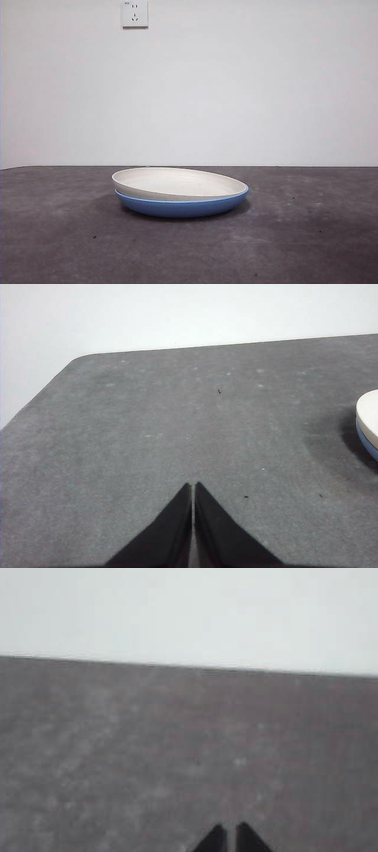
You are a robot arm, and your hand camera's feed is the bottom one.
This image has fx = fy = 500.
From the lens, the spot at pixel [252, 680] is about 27 in away.
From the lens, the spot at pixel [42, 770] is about 19 in away.
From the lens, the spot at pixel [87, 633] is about 30 in away.
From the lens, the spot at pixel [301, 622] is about 27 in away.
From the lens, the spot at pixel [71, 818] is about 16 in away.
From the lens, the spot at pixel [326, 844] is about 15 in away.
